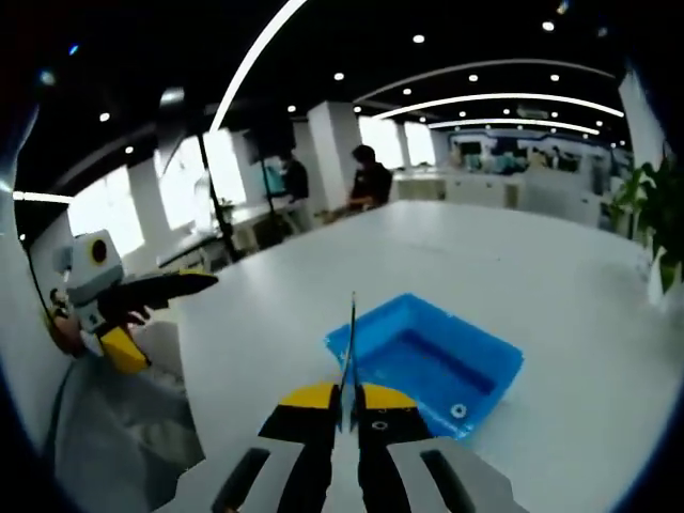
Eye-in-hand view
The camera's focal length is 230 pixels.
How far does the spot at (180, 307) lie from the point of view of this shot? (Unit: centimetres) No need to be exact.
49
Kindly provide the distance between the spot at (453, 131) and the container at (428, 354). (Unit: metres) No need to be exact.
6.51
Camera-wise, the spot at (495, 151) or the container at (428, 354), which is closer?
container at (428, 354)
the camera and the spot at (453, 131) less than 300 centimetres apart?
Nope.
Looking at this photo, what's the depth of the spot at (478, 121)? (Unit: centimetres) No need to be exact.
399
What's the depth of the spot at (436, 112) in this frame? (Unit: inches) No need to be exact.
178
